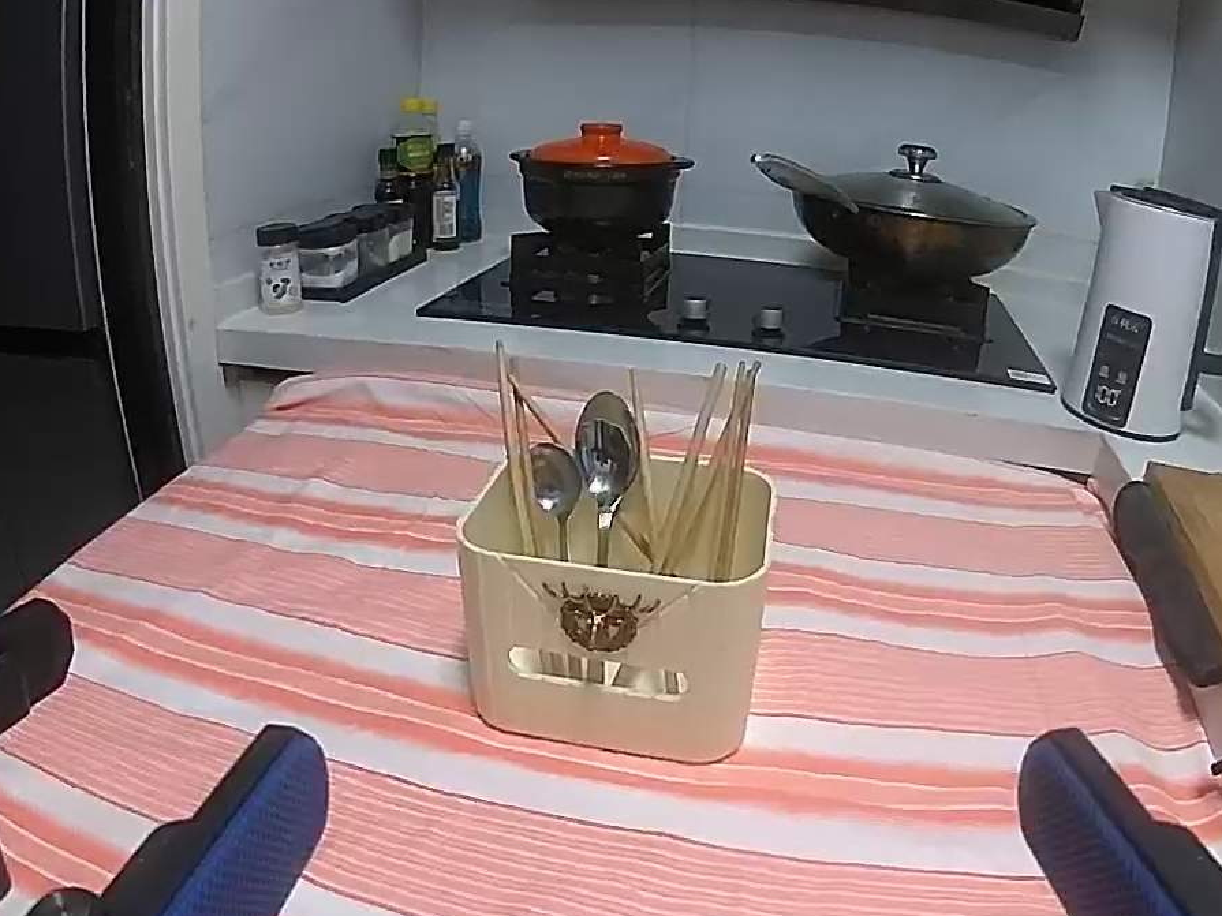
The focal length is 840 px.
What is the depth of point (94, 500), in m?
1.02
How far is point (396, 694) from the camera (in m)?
0.48
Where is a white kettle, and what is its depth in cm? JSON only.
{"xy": [1143, 354], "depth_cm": 71.7}
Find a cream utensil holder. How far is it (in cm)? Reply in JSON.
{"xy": [619, 655], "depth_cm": 41.9}
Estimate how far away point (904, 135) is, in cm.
120.5
